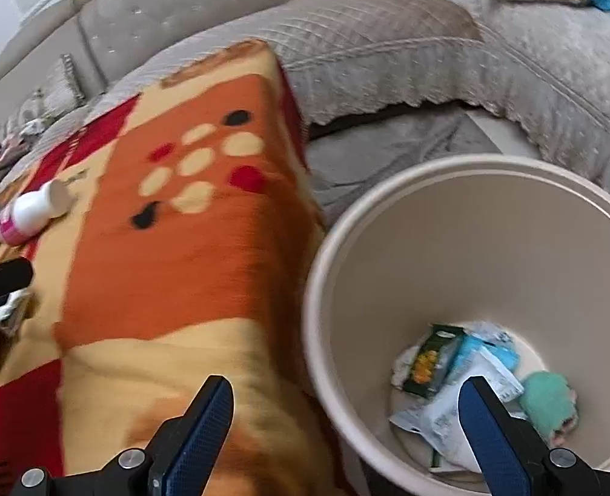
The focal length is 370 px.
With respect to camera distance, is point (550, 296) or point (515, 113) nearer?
point (550, 296)

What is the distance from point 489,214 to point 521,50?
69.7 centimetres

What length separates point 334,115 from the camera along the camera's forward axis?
1089mm

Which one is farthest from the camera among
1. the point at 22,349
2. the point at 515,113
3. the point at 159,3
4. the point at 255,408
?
the point at 159,3

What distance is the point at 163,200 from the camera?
0.269 metres

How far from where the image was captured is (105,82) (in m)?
1.548

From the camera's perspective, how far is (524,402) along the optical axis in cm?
31.5

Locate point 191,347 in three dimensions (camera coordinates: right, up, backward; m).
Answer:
(-0.055, -0.046, -0.168)

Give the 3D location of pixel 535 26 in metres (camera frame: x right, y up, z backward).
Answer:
(0.503, 0.529, -0.626)

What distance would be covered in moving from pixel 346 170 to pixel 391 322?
2.330 feet

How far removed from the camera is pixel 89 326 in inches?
8.16

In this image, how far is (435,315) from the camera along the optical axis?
1.381ft

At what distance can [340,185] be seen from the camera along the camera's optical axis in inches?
39.11

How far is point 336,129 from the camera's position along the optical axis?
45.70 inches

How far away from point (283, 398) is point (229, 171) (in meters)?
0.162

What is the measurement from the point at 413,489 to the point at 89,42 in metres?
2.027

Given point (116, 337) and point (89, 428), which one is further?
point (116, 337)

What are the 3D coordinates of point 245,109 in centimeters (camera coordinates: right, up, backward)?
(-5.7, 13.0, -33.3)

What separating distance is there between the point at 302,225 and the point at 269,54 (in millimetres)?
314

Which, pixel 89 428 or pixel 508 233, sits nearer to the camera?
pixel 89 428

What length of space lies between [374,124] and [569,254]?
946 millimetres

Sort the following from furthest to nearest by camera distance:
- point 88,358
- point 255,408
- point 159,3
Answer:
point 159,3 > point 88,358 > point 255,408

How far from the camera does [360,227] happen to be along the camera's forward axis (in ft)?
0.931
